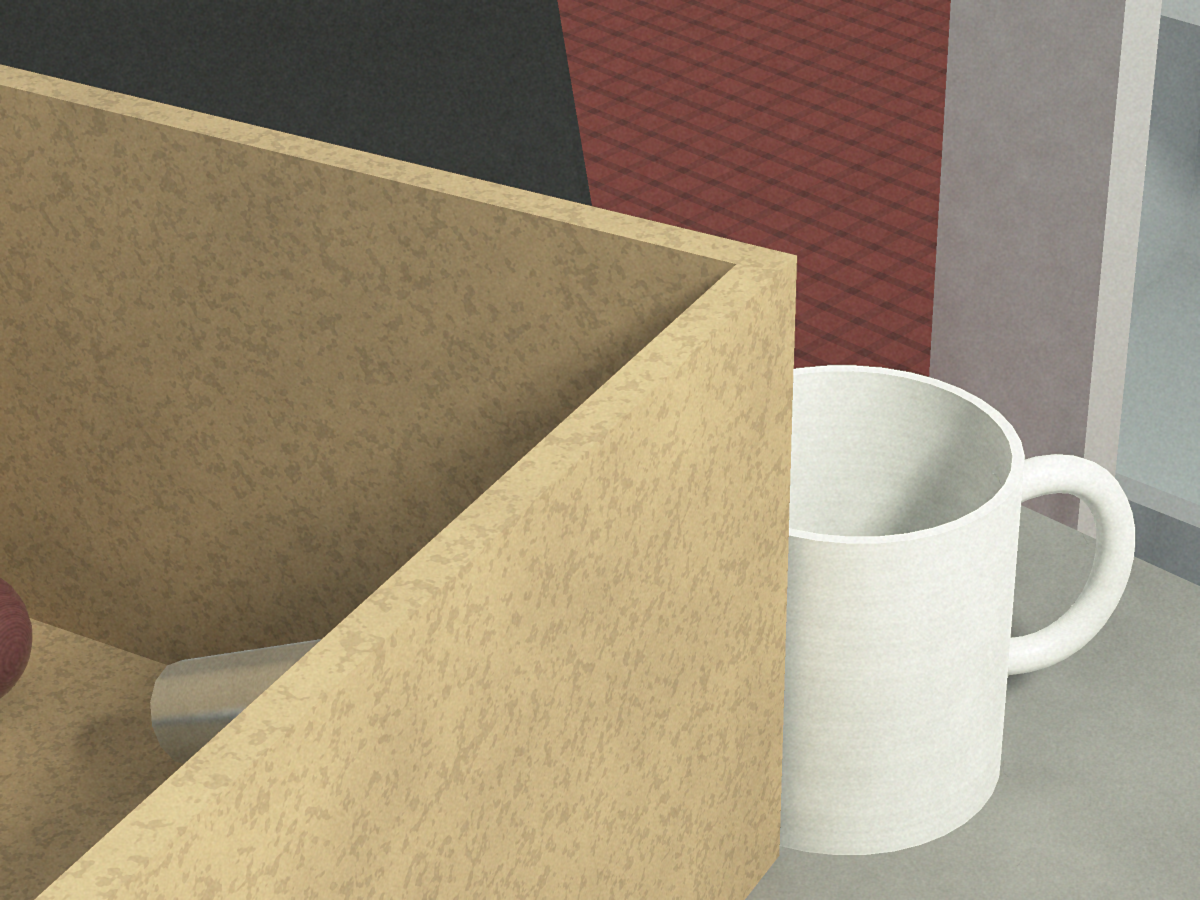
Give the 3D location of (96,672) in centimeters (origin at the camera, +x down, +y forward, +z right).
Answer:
(6.1, 78.5, -13.9)

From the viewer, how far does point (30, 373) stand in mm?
760

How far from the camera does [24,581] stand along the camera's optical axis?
0.802 m

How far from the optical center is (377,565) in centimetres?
72.8

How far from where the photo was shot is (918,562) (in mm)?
677

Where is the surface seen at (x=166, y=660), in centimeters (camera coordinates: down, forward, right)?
(5.8, 78.7, -12.0)

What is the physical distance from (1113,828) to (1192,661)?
3.15 inches

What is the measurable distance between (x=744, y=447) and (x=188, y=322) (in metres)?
0.166

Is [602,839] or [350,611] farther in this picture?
[350,611]

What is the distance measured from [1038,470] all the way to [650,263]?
0.452ft

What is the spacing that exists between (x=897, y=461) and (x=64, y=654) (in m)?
0.237

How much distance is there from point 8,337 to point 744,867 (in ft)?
0.790

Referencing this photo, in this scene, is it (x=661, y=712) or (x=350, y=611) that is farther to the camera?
(x=350, y=611)

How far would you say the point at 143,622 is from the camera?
78.4 cm

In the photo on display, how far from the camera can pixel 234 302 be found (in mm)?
710

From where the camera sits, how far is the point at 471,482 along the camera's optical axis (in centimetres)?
69.9

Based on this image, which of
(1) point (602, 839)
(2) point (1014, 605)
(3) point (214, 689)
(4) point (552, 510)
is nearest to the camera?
(4) point (552, 510)

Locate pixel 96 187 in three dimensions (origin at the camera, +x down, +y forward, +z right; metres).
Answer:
(-0.066, 0.715, -0.126)

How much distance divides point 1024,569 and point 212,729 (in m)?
0.254

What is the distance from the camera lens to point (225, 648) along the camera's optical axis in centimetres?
77.2

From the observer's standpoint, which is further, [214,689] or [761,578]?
[214,689]

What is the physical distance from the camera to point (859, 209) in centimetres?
257.3

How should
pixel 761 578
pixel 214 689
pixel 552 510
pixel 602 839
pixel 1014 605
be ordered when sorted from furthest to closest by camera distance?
pixel 1014 605
pixel 214 689
pixel 761 578
pixel 602 839
pixel 552 510
